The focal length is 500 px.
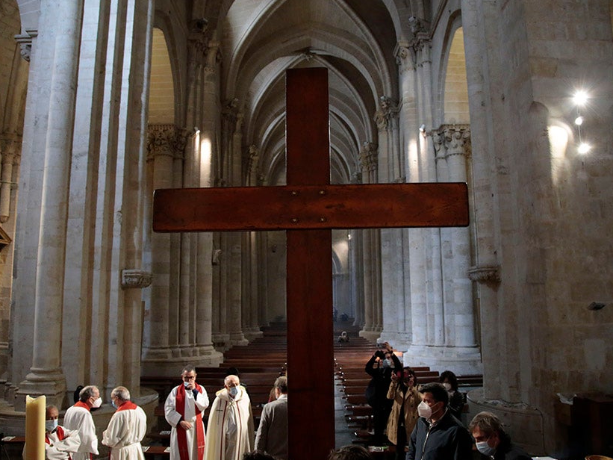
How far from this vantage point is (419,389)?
10.7ft

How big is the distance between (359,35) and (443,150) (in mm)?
10037

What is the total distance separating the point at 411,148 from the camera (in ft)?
48.6

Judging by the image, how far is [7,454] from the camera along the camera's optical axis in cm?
620

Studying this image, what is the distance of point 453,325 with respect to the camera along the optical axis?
1314cm

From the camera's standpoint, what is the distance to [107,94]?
7.80 metres

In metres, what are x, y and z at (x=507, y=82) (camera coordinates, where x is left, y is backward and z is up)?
(-2.79, -7.02, 2.05)

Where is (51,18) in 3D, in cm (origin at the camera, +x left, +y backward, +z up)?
(378, -744, 313)

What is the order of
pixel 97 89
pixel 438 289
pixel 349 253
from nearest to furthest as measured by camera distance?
pixel 97 89 < pixel 438 289 < pixel 349 253

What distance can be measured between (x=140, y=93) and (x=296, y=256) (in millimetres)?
7134

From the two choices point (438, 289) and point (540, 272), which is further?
point (438, 289)

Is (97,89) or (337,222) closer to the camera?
(337,222)

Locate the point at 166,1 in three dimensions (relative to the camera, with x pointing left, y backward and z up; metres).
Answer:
(3.46, -12.47, 5.66)

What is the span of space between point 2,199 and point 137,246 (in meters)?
9.32

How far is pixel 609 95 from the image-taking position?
632cm

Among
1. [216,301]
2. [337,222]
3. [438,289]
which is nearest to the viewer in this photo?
[337,222]

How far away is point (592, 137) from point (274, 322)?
1477 inches

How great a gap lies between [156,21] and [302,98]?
1101 centimetres

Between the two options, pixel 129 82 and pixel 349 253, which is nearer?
pixel 129 82

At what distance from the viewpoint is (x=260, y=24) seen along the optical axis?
65.7ft

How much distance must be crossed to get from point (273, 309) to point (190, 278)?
98.7 feet

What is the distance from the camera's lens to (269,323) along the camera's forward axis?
39.2 meters

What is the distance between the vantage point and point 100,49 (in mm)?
7683
